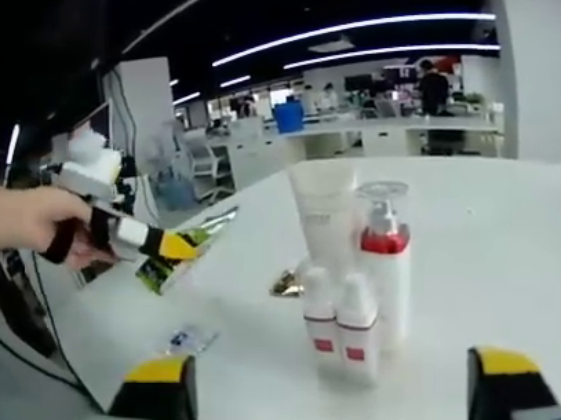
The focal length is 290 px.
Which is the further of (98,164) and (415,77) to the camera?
(415,77)

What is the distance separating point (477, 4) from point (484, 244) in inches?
181.74

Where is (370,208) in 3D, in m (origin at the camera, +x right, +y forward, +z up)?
(0.070, 0.219, 0.001)

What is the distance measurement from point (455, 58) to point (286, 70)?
126.80 inches

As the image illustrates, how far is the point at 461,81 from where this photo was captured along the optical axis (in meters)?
4.136

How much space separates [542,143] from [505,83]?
0.702 m

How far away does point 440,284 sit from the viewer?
32.3cm

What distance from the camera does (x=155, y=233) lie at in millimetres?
280

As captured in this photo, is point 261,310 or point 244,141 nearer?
point 261,310

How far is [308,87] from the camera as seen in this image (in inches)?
204.65

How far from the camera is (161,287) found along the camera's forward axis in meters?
0.289

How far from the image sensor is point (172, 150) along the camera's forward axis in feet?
12.938

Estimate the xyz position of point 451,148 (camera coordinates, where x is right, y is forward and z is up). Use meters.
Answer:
(1.836, 2.717, 0.715)

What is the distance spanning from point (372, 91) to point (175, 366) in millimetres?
5096

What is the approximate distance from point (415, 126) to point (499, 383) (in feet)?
8.376

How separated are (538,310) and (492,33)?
5.652m

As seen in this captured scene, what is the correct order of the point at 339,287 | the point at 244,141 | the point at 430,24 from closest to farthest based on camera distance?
the point at 339,287 < the point at 244,141 < the point at 430,24

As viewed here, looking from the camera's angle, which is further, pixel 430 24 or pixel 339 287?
pixel 430 24

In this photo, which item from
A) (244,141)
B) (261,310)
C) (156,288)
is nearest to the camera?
(156,288)

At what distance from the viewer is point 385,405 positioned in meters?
0.192

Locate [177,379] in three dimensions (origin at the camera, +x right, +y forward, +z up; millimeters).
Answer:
(-40, 86, -59)

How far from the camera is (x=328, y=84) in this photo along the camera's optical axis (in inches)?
197.68

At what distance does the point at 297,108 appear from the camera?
9.738 feet
